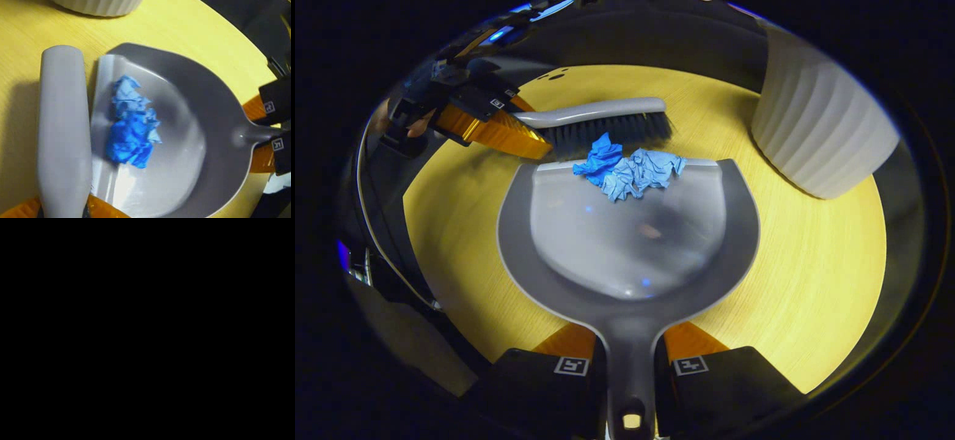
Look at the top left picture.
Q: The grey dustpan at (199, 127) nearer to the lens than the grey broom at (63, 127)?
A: no
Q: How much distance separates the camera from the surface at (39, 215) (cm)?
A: approx. 9.7 centimeters
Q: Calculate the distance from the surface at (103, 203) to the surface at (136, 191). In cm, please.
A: approx. 8.5 centimeters
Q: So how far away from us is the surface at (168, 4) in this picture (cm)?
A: approx. 39.8 centimeters
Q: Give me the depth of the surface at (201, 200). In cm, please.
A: approx. 21.0 centimeters
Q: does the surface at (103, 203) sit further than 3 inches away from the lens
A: yes
